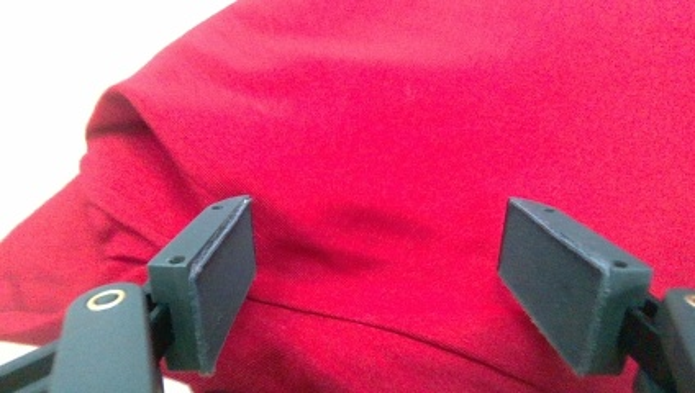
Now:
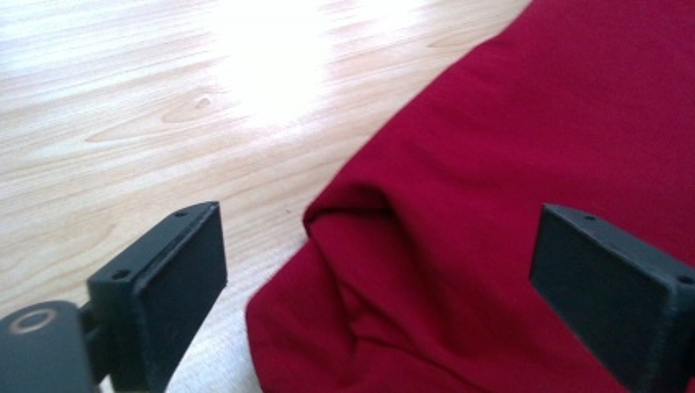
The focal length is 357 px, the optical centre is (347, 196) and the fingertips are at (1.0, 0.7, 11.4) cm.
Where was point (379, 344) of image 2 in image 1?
[129, 263]
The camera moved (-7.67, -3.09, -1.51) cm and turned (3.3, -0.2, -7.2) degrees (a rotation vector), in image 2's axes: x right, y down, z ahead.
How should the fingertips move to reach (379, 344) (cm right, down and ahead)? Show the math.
In image 1: (129, 263)
Lens distortion: small
With the camera's turn undone = (129, 263) rotated by (-3.3, 0.2, 7.2) degrees = (120, 256)
Parallax in x = 120 - 379 = -259 px
Pixels from centre = 120 - 347 = -227 px
Depth = (focal length * move right - pixels from centre * move ahead) / parallax = (357 * (-7.67) - (-227) * (-1.51)) / (-259) = (-2738.19 - 342.77) / (-259) = -3080.96 / (-259) = 11.9 cm
Right of the camera = (x - centre x) * depth / focal length = (379 - 347) * 11.9 / 357 = 1.1 cm
Down from the camera = (y - centre y) * depth / focal length = (344 - 196) * 11.9 / 357 = 4.9 cm
Offset = (right, down, depth) - fingertips = (1.1, 4.9, 11.9) - (1.0, 0.7, 11.4) = (0.1, 4.2, 0.5) cm
If I closed now, would that point be between the fingertips? no
